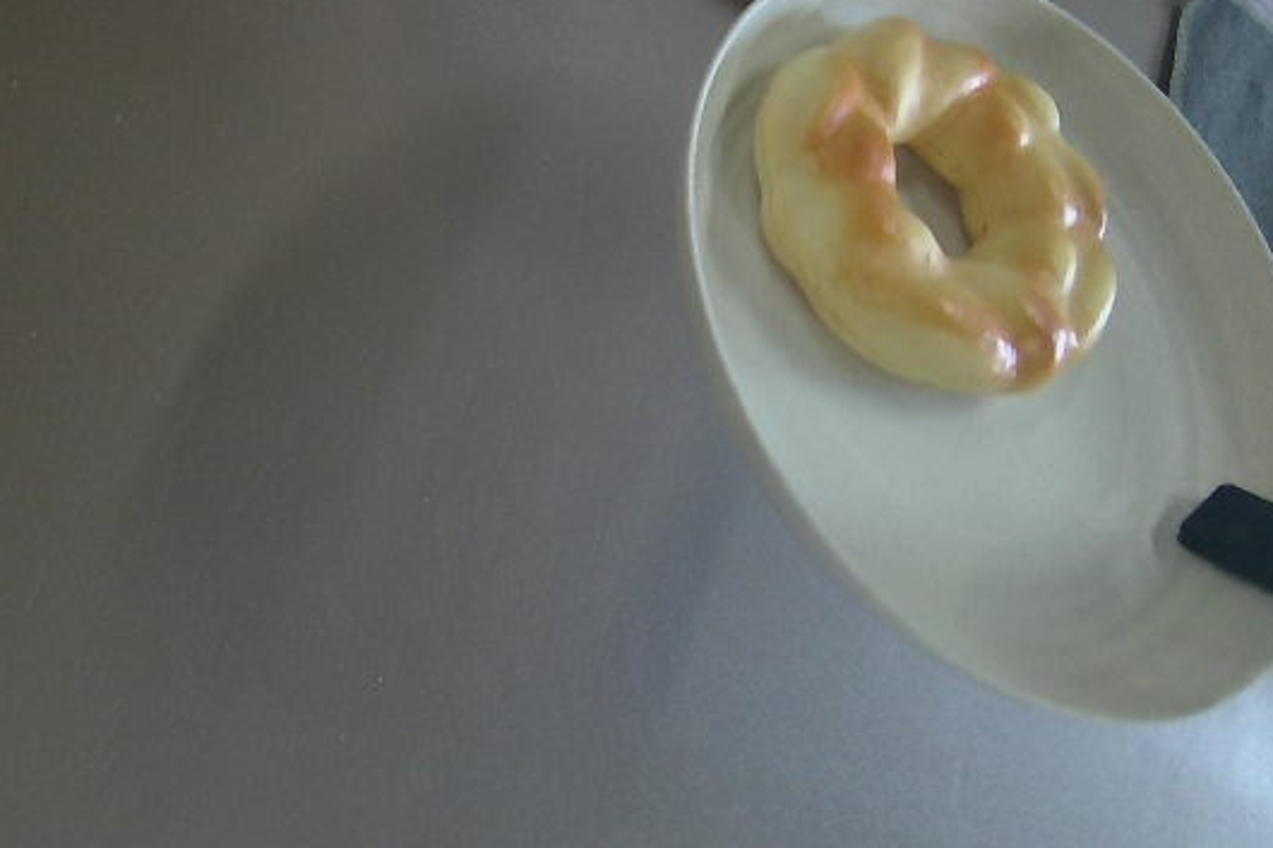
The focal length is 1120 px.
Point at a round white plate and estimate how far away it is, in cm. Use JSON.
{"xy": [1005, 524], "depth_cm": 24.0}
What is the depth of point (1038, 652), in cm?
22.5
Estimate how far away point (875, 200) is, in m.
0.23
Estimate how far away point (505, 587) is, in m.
0.35
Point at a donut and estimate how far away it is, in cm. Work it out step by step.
Position in the image: (1000, 318)
Edge pixels: (832, 43), (1037, 385)
Span in pixels = √((1037 - 832)² + (385 - 43)²) = 399 px
Actual span ≈ 8.7 cm
Distance from the camera = focal length · actual span / span in pixels = 1120 · 8.7 / 399 = 24.4 cm
